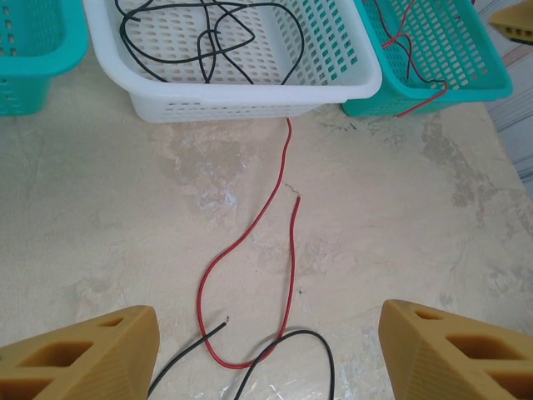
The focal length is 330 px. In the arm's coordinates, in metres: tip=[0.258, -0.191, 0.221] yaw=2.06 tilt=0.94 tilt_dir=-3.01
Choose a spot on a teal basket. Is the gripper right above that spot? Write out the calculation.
Teal basket: at (43, 32)
Spot straight below the gripper: (157, 328)
Offset right in the image ≈ -0.124 m
Offset up in the image ≈ 0.213 m
Image right, in the arm's axes = (cos(yaw), sin(yaw)) = (cos(2.06), sin(2.06)) = (-0.470, 0.883)
Image up, in the arm's axes = (-sin(yaw), cos(yaw)) = (-0.883, -0.470)
Move = offset right × image right + offset up × image up = -0.124 × (-0.470, 0.883) + 0.213 × (-0.883, -0.470) = (-0.130, -0.210) m
Target = tip + move = (0.258, -0.191) + (-0.130, -0.210) = (0.128, -0.401) m
Length of the move = √((-0.130)² + (-0.210)²) = 0.247 m
Lined up (within 0.02 m)? 0.247 ≥ 0.02, so no
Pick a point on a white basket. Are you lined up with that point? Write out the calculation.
White basket: at (339, 70)
Spot straight below the gripper: (157, 328)
Offset right in the image ≈ 0.148 m
Offset up in the image ≈ 0.265 m
Image right, in the arm's axes = (cos(yaw), sin(yaw)) = (cos(2.06), sin(2.06)) = (-0.470, 0.883)
Image up, in the arm's axes = (-sin(yaw), cos(yaw)) = (-0.883, -0.470)
Move = offset right × image right + offset up × image up = 0.148 × (-0.470, 0.883) + 0.265 × (-0.883, -0.470) = (-0.304, 0.006) m
Target = tip + move = (0.258, -0.191) + (-0.304, 0.006) = (-0.046, -0.185) m
Length of the move = √((-0.304)² + 0.006²) = 0.304 m
Lined up (within 0.02 m)? 0.304 ≥ 0.02, so no
